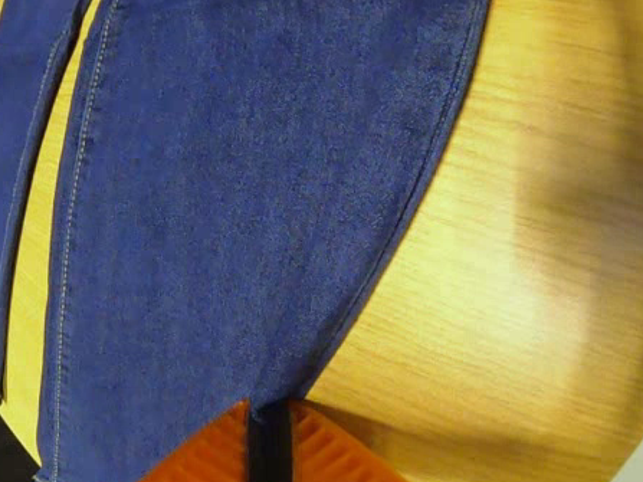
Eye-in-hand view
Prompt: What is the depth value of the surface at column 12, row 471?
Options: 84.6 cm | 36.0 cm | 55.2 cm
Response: 55.2 cm

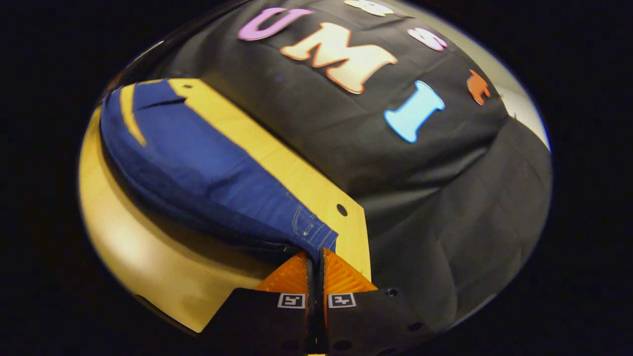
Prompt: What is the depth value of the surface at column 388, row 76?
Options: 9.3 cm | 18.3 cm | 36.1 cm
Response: 36.1 cm

